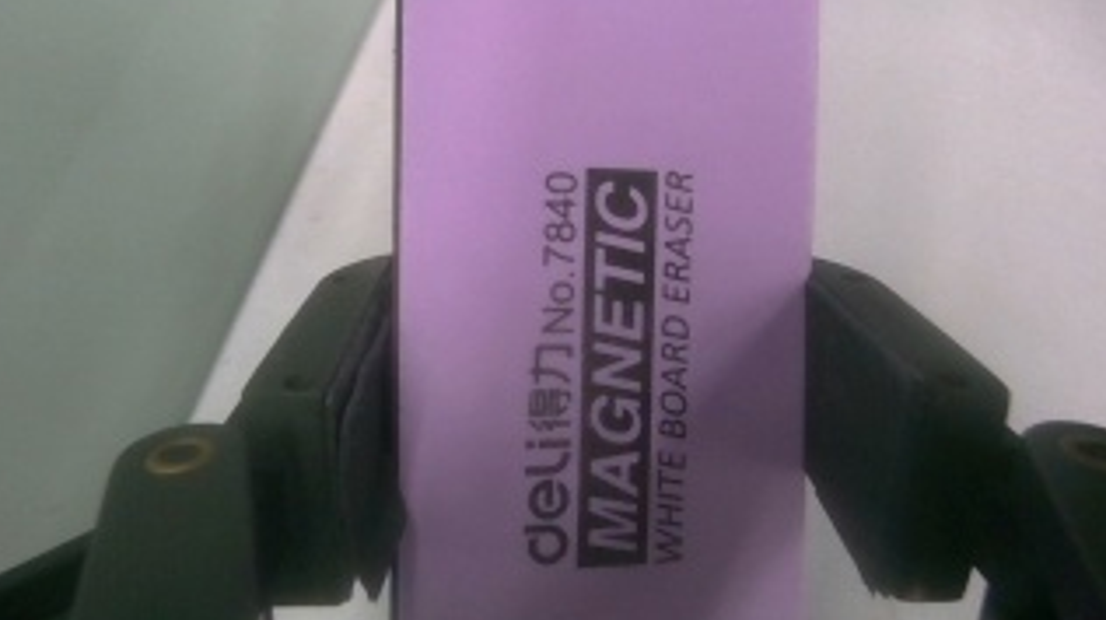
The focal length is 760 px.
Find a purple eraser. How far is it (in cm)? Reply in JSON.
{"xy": [607, 22], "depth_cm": 8.0}
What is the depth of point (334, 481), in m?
0.07
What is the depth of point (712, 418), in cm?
8.1
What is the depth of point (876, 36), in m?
0.18
